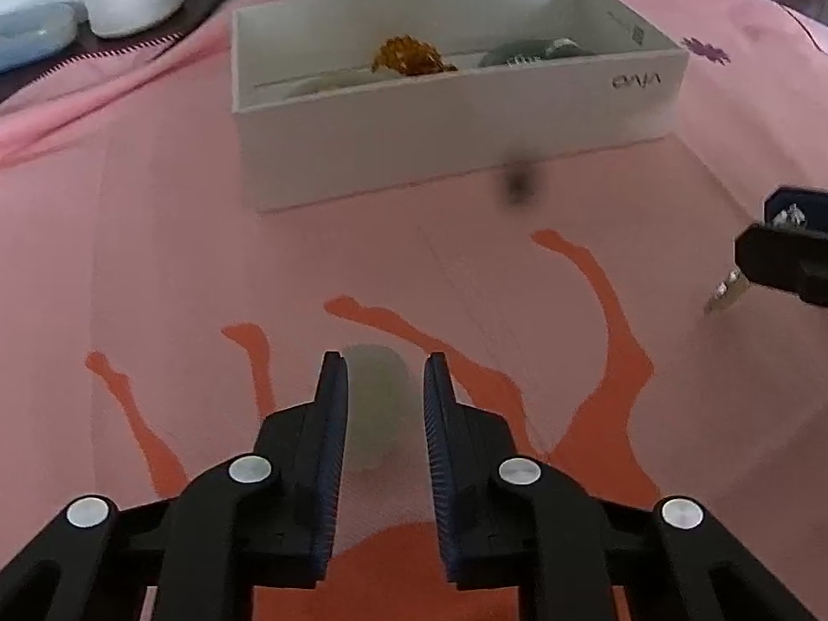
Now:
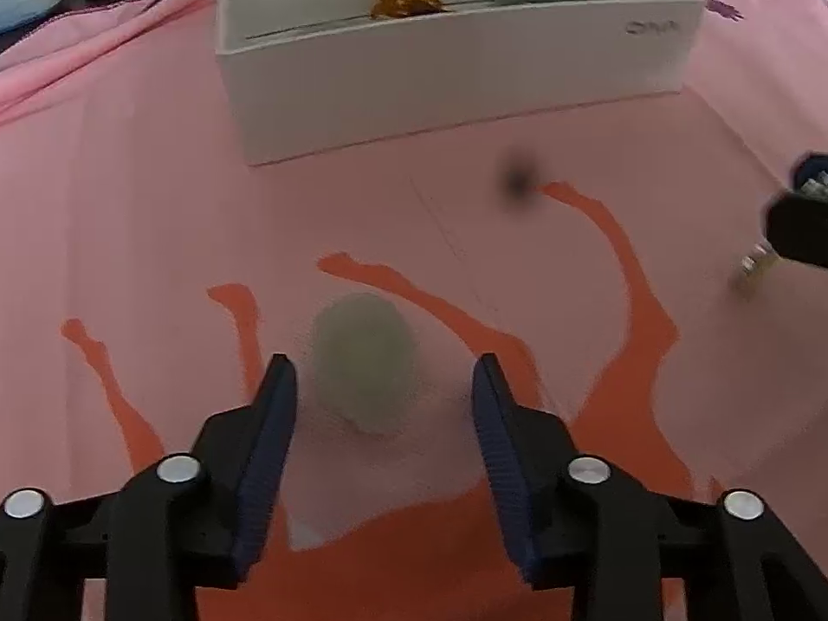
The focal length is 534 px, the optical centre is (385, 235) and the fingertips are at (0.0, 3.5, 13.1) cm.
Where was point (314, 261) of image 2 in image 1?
[322, 304]
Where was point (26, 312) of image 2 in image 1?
[50, 343]
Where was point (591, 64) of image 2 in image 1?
[580, 117]
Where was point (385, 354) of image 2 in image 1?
[385, 392]
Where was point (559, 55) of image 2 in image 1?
[548, 110]
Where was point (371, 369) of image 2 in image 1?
[371, 406]
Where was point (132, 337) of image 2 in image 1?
[153, 370]
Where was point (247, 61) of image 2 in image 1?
[259, 117]
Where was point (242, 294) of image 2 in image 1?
[255, 334]
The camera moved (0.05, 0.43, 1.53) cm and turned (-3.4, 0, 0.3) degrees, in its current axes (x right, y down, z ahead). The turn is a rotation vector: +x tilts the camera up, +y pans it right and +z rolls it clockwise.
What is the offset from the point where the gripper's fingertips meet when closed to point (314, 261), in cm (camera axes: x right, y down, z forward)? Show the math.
In image 1: (322, 304)
Lens distortion: small
Without the rotation = (322, 304) rotated by (3.4, 0, -0.3) degrees = (323, 272)
Shift in y = 272 - 261 = 11 px
Pixels from centre = 272 - 235 = 37 px
Depth = (focal length * move down - pixels from centre * move ahead) / shift = (534 * 0.43 - 37 * 1.53) / 11 = (229.62 - 56.61) / 11 = 173.01 / 11 = 15.7 cm
Right of the camera = (x - centre x) * depth / focal length = (314 - 385) * 15.7 / 534 = -2.1 cm
Down from the camera = (y - centre y) * depth / focal length = (261 - 235) * 15.7 / 534 = 0.8 cm
Offset = (right, down, depth) - fingertips = (-2.1, 0.8, 15.7) - (0.0, 3.5, 13.1) = (-2.1, -2.7, 2.6) cm
Between the fingers? no
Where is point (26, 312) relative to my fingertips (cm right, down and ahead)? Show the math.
In image 1: (50, 343)
Lens distortion: too large to triangulate
Depth: about 14.6 cm
Right of the camera: about -11.8 cm
Down from the camera: about 2.5 cm
Offset = (right, down, depth) - fingertips = (-11.8, 2.5, 14.6) - (0.0, 3.5, 13.1) = (-11.8, -1.0, 1.5) cm
Between the fingers? no
